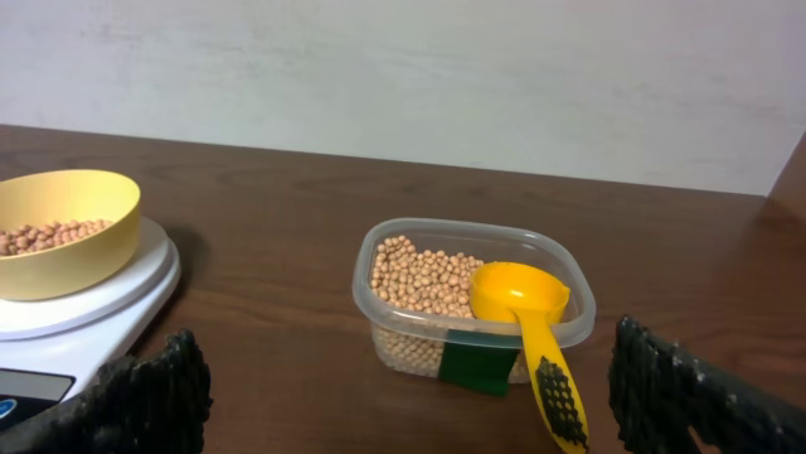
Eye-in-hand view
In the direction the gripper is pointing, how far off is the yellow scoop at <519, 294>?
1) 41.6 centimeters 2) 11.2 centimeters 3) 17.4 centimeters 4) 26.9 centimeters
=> 3
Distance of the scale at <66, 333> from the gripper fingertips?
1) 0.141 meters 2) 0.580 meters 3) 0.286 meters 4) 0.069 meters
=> 3
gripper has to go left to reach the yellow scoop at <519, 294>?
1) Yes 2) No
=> 2
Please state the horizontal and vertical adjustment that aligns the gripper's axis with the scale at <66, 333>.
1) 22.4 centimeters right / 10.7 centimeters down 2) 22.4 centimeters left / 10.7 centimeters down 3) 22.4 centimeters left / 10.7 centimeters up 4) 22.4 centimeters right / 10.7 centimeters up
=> 2
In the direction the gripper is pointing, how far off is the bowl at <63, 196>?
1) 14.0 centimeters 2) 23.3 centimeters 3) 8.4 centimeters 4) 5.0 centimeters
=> 2
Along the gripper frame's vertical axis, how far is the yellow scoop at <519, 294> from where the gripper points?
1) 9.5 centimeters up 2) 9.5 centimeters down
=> 2
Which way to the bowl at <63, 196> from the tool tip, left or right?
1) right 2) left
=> 2
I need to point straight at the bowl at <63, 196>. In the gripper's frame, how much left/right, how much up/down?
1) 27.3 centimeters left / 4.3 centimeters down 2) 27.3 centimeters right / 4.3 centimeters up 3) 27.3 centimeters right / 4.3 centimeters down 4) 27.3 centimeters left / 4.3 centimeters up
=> 1
